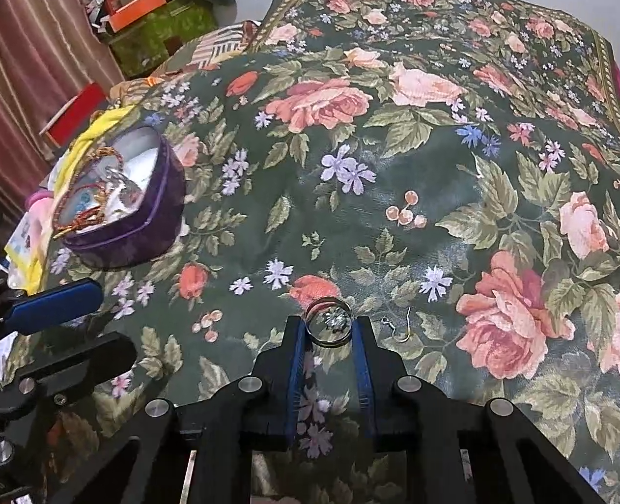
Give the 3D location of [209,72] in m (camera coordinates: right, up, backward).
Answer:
(-0.099, 0.173, -0.247)

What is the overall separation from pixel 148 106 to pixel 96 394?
25.8cm

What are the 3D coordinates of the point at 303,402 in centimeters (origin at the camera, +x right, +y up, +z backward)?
(-0.3, -6.0, -11.1)

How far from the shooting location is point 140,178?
0.541ft

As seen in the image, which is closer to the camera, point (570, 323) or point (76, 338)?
point (570, 323)

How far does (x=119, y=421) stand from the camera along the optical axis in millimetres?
111

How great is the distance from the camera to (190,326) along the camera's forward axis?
133mm

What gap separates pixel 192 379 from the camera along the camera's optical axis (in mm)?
121

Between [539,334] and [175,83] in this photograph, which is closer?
[539,334]

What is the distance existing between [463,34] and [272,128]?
16.14 inches

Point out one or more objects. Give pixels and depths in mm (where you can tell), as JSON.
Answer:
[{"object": "floral cloth", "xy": [431, 183], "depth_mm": 134}, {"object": "ring", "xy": [330, 322]}]

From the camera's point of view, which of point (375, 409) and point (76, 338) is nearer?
point (375, 409)

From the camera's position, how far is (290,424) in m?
0.07

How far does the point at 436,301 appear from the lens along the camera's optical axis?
12.5 centimetres

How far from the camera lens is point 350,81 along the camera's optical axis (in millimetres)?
178

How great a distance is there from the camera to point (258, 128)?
0.17 metres

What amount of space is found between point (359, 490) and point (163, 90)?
34.9cm

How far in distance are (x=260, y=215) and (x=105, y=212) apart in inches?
4.02
